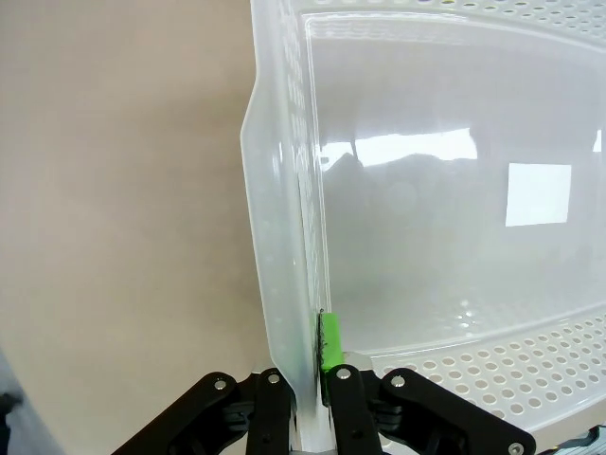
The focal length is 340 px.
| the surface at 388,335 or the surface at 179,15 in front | the surface at 179,15 |
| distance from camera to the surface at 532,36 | 5.7 in |
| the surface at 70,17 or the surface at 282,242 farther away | the surface at 70,17 |
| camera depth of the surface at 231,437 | 3.7 in |
